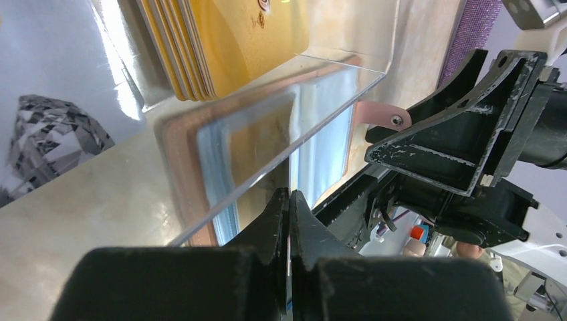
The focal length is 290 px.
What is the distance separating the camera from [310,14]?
0.523 feet

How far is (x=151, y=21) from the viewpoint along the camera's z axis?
8.7cm

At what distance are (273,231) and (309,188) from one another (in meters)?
0.123

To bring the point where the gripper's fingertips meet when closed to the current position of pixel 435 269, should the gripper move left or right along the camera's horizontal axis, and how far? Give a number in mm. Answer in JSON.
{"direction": "right", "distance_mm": 16}

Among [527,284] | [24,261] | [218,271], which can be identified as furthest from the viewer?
[527,284]

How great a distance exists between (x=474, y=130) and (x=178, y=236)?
0.649 ft

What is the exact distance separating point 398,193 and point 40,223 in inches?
15.65

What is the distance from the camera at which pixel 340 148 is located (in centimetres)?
22.5

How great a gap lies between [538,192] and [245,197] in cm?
66.7

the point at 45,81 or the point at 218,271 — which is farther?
the point at 45,81

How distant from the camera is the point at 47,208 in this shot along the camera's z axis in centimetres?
9.4

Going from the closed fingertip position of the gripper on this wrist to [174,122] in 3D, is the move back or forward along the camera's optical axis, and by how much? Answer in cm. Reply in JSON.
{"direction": "back", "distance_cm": 3.3}

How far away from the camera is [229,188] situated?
0.152 meters

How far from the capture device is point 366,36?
21.4cm

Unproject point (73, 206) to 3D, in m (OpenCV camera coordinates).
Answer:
(-0.076, 0.016, 0.101)

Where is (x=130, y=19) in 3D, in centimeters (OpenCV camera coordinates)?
(-5.1, -4.6, 9.3)

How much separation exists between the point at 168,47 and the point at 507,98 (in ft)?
0.658

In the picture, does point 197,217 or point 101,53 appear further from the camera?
point 197,217

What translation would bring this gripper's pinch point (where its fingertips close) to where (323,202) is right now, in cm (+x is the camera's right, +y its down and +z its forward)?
(3.6, 2.5, 15.1)

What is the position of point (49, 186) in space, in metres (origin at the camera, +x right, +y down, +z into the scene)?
(-0.078, 0.009, 0.093)

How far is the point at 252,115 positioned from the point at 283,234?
74 millimetres

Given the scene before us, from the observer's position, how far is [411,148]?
0.708 ft

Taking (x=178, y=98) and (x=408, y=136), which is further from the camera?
(x=408, y=136)

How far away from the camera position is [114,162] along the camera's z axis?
10.6cm

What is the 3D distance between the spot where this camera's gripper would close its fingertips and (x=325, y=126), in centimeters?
6.7

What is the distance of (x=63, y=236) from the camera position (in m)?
0.102

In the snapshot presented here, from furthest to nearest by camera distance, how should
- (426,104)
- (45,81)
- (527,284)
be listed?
(527,284) > (426,104) > (45,81)
